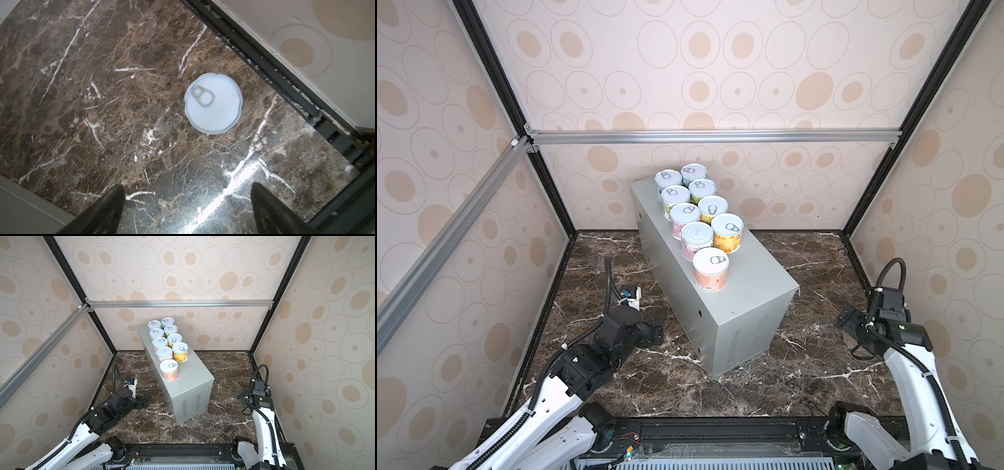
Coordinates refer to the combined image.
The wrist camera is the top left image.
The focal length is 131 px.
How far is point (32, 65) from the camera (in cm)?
29.2
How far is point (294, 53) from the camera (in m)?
0.238
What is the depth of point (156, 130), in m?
0.241
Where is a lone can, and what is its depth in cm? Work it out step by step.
Location: (213, 105)
Endpoints: (209, 134), (216, 74)
Size in the image = sqrt((216 - 209)**2 + (134 - 74)**2) = 60 px
True size ~ 7.4 cm
Depth = focal length * true size / size in the image = 131 * 7.4 / 60 = 16.2 cm
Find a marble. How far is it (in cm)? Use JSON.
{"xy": [101, 101], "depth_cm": 26.1}
